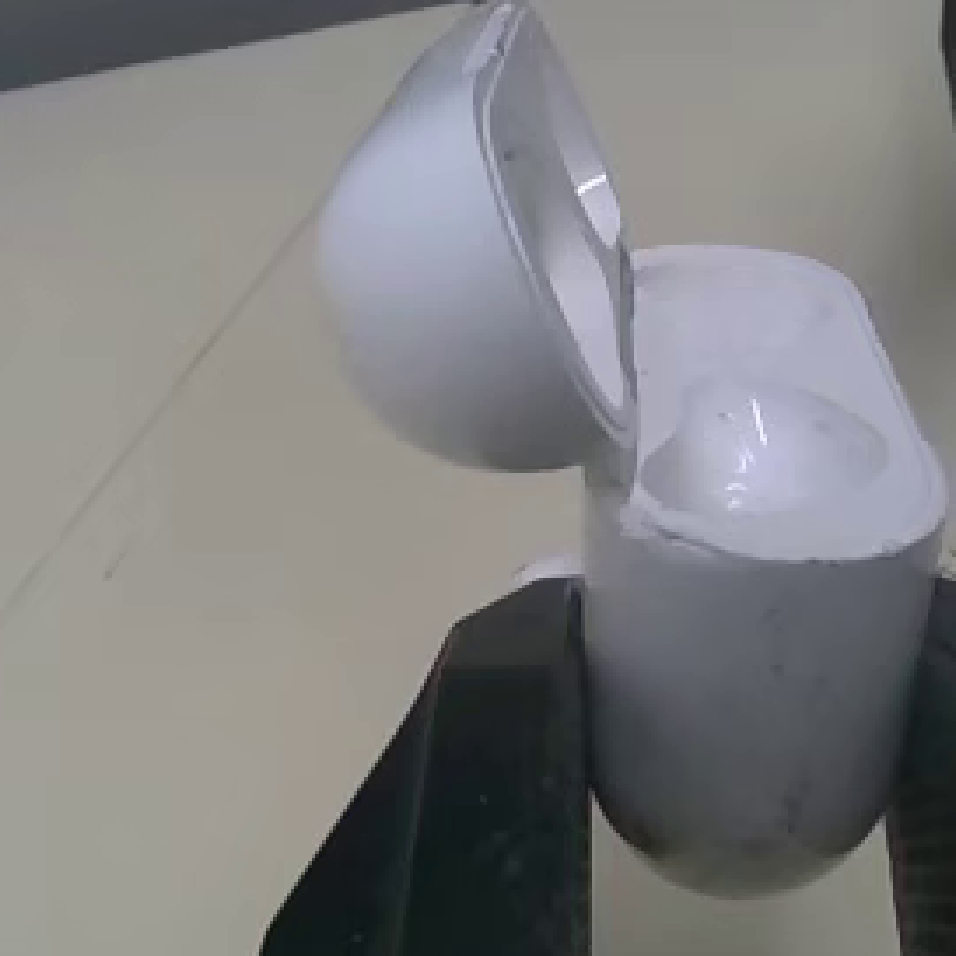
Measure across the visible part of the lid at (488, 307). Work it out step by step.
Actual size ≈ 2.4 cm
Endpoints: (415, 63), (538, 472)
Apparent size = √((538 − 415)² + (472 − 63)²) = 427 px
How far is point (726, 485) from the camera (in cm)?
7.8
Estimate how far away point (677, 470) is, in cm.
7.8
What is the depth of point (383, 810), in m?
0.069
